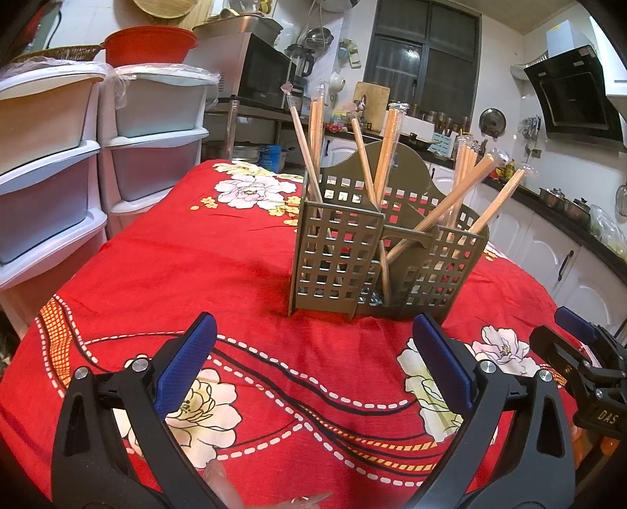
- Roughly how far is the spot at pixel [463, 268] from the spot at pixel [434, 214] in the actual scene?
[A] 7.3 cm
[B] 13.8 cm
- [A] 7.3 cm
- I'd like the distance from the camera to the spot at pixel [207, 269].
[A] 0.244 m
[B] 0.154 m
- [A] 0.244 m
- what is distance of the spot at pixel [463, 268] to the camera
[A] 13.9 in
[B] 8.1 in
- [B] 8.1 in
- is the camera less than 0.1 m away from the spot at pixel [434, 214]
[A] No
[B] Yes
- [A] No
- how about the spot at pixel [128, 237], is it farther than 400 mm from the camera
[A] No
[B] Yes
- [A] No
